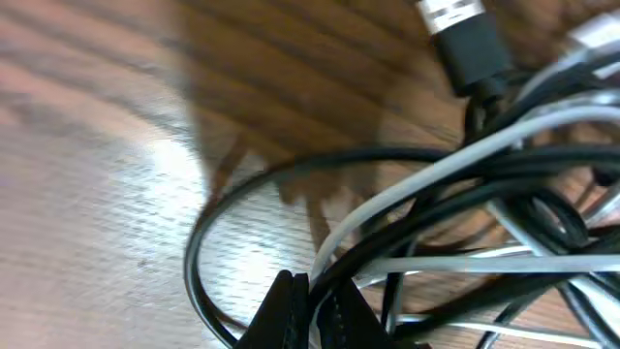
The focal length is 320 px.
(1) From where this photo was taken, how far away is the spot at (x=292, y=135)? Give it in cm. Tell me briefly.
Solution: 10.2 centimetres, roughly.
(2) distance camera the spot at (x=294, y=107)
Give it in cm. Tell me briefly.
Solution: The spot at (x=294, y=107) sits about 9.8 centimetres away.
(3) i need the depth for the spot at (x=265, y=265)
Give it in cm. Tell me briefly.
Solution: It's about 12.2 centimetres away.
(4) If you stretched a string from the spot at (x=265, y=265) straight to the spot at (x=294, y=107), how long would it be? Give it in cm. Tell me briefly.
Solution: Best guess: 6.2 centimetres.
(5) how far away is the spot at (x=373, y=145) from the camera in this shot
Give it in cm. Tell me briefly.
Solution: I'd say 10.8 centimetres.
